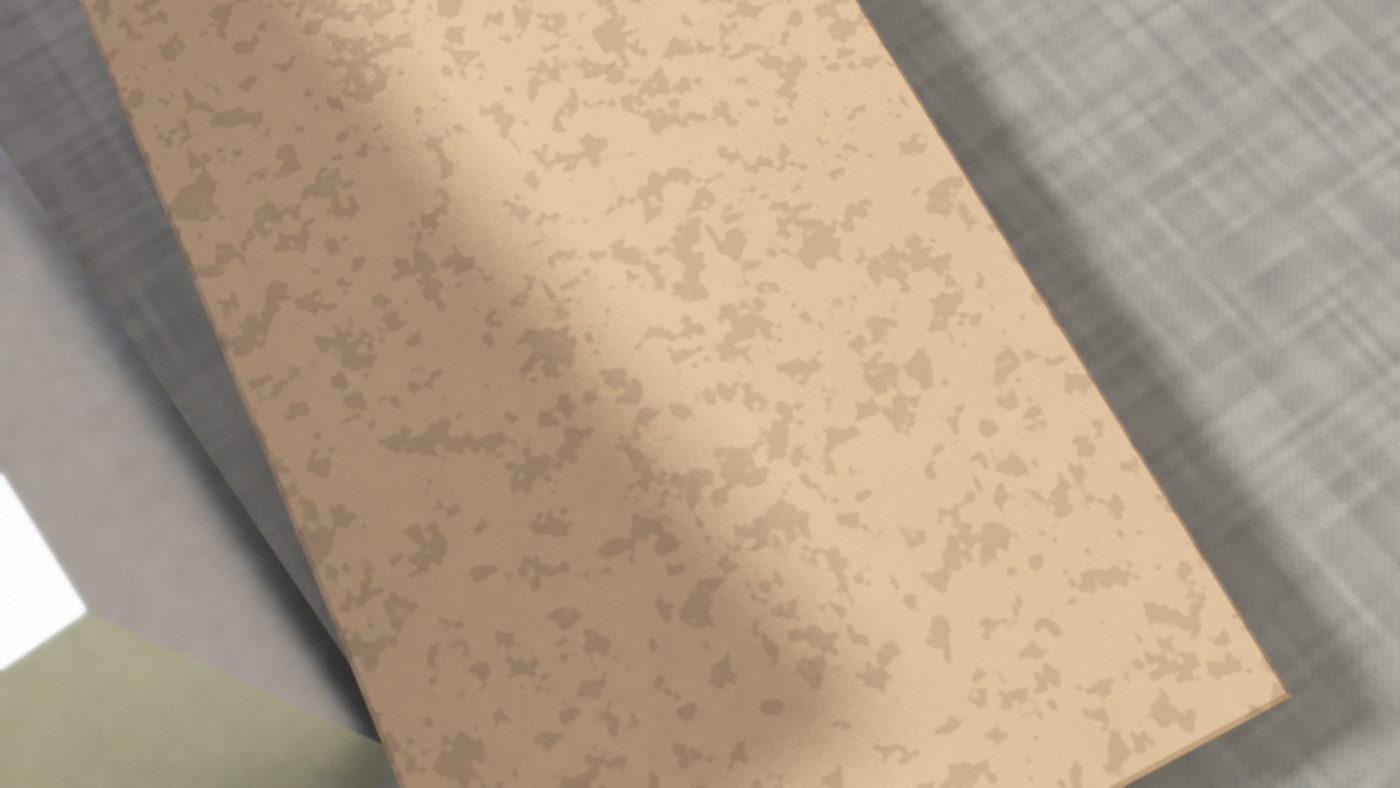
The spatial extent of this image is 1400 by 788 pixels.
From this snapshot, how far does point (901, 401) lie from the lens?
0.646 feet

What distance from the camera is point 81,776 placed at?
0.131m

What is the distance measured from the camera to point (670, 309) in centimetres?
20.2

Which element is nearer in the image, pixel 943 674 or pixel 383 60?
pixel 943 674

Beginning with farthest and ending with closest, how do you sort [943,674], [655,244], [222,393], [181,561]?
[222,393] → [655,244] → [943,674] → [181,561]

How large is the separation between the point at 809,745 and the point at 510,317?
2.83 inches

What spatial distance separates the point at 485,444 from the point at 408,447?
11 millimetres

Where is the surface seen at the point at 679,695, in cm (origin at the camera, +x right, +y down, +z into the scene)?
(-0.3, 3.9, 18.4)

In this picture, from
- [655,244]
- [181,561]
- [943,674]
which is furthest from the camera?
[655,244]

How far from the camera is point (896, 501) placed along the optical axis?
192 mm

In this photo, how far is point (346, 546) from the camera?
0.626 ft

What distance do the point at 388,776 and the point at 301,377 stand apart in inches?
2.49

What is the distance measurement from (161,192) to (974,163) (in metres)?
0.134

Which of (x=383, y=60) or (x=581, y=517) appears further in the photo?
(x=383, y=60)

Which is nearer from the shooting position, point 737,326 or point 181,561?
point 181,561

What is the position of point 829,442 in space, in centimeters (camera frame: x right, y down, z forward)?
(1.8, 0.7, 19.5)

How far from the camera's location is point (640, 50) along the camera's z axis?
21.6 cm

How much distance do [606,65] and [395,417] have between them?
62 mm

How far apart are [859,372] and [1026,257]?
0.060 meters

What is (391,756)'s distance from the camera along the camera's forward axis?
0.182 m

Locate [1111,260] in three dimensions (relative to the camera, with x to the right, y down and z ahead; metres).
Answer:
(0.070, -0.023, 0.243)

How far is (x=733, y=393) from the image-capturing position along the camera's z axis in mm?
198

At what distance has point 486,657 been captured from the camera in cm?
18.6
